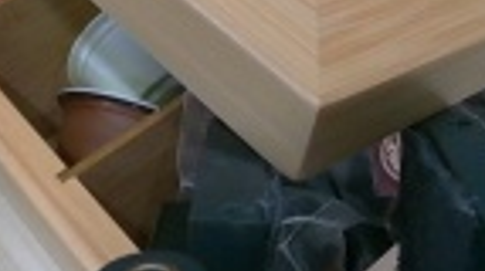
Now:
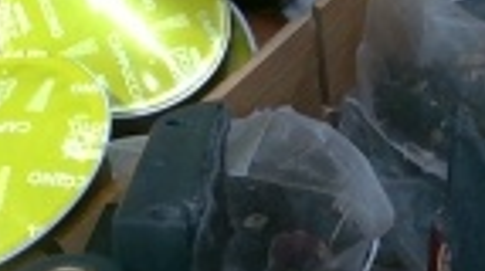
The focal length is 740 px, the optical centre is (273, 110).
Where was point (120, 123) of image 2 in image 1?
out of view
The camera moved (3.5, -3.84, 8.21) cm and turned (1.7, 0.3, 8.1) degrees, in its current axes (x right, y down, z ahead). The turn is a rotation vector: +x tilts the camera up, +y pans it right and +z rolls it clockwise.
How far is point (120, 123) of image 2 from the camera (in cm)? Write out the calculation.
Match in image 1: out of view, so can't triangulate
Depth ≈ 15.6 cm
